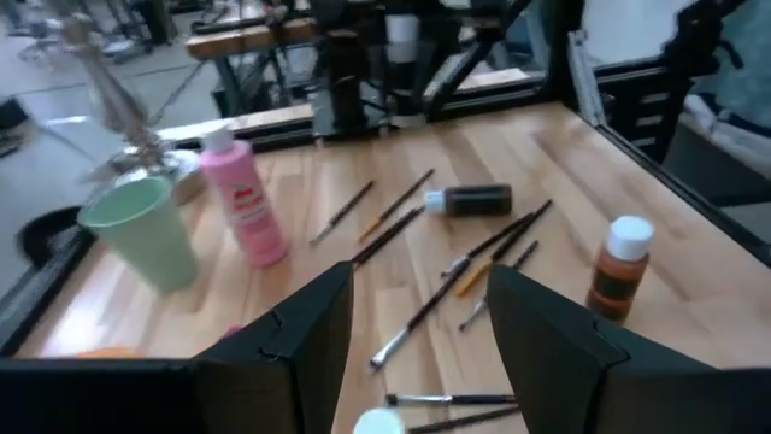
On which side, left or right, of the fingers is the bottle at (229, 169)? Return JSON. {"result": "left"}
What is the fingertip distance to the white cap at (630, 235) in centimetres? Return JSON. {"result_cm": 23.0}
